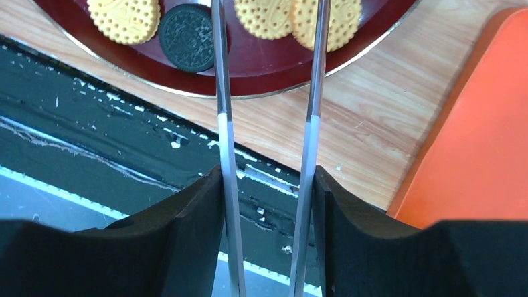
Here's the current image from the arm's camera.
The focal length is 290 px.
I want a half-size crop that excludes the part of the tray @ 487,173. Which half do I discard, right or left? Answer: right
If you cut the picture in two and binned the half with the part of the tray @ 487,173, which half, left or right, did you bin? Answer: right
If the golden cookie @ 123,3 gets towed away from the middle of the image, which side goes first, right or left? Answer: left
